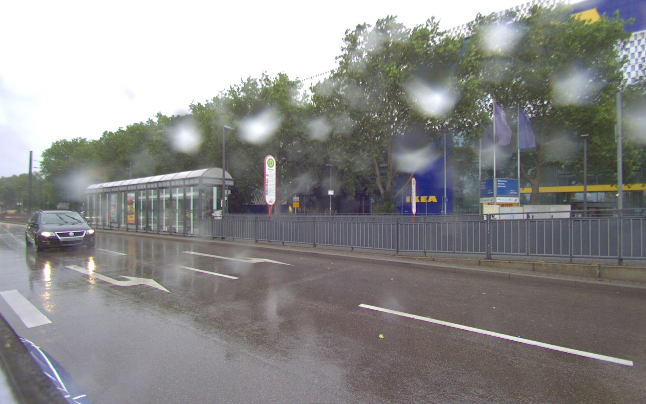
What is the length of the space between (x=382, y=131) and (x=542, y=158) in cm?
1631

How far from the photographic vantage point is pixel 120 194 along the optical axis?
844 inches

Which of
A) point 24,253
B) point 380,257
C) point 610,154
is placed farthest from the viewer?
point 610,154

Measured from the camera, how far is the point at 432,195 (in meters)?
58.4

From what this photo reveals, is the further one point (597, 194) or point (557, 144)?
point (597, 194)

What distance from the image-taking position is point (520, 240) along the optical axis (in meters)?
6.84

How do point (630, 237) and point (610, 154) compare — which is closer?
point (630, 237)

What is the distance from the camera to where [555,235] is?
6.41 m

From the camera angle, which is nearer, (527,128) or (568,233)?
(568,233)

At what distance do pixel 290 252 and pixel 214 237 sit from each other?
17.0 feet

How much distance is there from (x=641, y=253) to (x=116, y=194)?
27938 mm

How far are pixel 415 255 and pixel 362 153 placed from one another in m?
23.5

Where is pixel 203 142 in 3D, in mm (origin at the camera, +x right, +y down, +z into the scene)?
(-13445, -6636, 39206)

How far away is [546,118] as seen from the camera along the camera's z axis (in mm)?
28769

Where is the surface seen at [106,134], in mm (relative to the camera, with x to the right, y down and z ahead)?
(-38733, -11816, 61609)

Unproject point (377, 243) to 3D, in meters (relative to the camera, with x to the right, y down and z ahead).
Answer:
(1.57, 1.12, 8.95)

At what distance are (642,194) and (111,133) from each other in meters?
81.8

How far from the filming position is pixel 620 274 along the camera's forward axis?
18.7 ft

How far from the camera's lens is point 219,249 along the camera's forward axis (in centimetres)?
1177

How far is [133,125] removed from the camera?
63530mm

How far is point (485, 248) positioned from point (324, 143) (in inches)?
1181

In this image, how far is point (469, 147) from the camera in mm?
37046

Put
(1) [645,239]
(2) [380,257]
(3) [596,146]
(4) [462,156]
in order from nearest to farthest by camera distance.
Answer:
(1) [645,239] < (2) [380,257] < (3) [596,146] < (4) [462,156]
